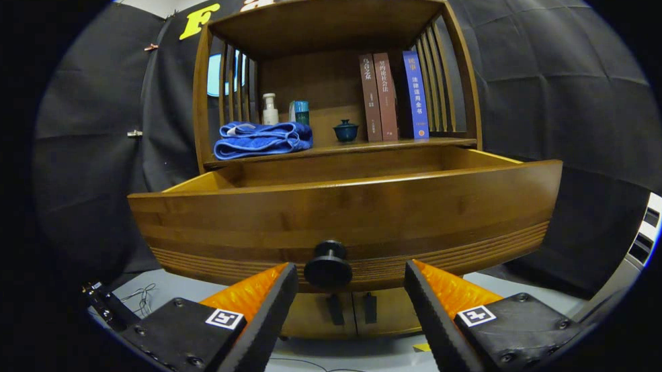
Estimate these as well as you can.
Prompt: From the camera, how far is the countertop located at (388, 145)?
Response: 34.9 centimeters

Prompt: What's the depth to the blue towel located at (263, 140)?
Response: 38.1 centimeters

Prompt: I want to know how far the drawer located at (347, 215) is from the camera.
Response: 16.6 centimeters

